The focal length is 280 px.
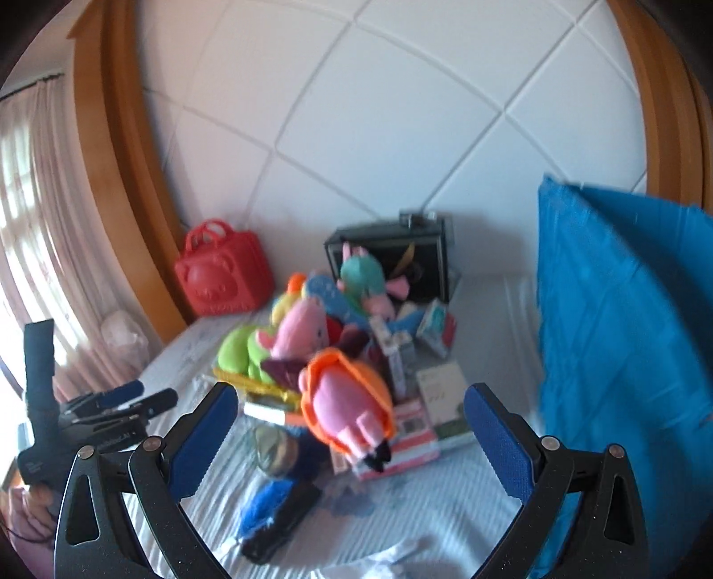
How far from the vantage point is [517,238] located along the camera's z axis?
1.991 ft

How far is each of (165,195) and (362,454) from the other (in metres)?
0.949

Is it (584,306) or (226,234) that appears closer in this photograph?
(584,306)

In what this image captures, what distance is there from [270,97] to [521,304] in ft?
2.668

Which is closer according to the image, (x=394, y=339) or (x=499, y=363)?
(x=394, y=339)

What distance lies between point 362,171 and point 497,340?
1.630ft

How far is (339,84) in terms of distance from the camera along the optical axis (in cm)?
50.7

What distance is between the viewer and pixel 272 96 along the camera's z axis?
1.804 ft

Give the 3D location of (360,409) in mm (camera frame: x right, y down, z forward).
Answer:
(9, 111, 277)

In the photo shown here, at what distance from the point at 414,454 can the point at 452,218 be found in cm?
54.7

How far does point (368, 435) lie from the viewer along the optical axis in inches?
10.43

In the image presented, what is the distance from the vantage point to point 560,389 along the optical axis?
0.212 metres

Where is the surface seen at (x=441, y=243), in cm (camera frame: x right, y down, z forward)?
(18.7, -12.7, 54.5)

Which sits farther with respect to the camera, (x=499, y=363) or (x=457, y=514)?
(x=499, y=363)

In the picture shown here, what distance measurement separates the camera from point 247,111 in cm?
58.4

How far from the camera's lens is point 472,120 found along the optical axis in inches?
19.02

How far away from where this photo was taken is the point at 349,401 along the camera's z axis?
0.920 ft

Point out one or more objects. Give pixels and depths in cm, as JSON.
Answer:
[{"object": "orange-dressed pig", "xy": [348, 410], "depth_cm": 27.7}]
